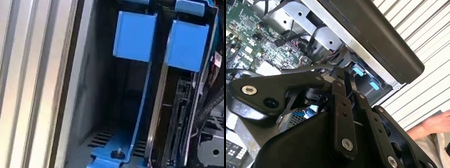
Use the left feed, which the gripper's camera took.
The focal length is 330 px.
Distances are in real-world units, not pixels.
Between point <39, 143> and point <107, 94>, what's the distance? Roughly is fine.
Close to 0.11 meters.
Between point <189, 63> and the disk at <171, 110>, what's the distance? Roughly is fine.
Close to 0.03 meters.
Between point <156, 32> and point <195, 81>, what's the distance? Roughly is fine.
Close to 0.04 meters.
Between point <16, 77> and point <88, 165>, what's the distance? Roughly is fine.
Close to 0.19 meters.
